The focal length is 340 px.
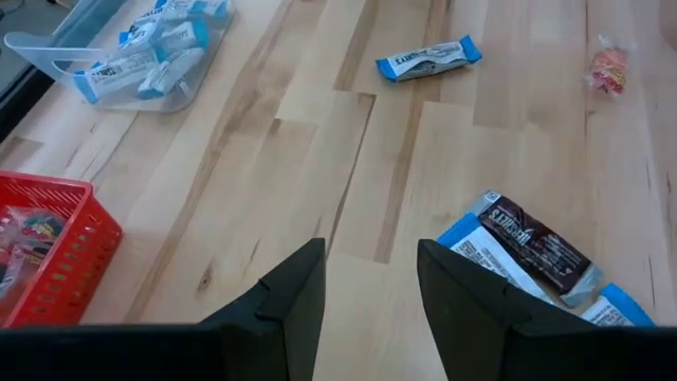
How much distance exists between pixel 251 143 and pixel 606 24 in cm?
35.6

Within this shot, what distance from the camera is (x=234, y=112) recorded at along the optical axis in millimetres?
326

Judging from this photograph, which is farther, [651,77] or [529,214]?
[651,77]

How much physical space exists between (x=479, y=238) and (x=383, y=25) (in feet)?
0.82

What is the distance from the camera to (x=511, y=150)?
0.27 meters

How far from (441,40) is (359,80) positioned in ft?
0.31

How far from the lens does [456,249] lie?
232 mm

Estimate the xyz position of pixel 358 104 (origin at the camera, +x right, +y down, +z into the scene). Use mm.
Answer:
(15, -82, 314)

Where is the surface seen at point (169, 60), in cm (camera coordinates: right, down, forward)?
(-16.9, -13.1, 33.5)

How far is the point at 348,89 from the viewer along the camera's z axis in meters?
0.32

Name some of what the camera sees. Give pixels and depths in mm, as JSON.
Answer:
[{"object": "dark brown mini bar", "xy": [534, 238], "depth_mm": 227}]

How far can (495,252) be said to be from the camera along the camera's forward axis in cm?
22.1

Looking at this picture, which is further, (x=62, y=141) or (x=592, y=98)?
(x=62, y=141)

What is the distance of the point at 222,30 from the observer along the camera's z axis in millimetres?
384

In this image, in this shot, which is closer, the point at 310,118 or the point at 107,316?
the point at 107,316

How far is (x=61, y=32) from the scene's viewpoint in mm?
357

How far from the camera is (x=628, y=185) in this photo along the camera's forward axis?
248 millimetres

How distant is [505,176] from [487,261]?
0.258 ft
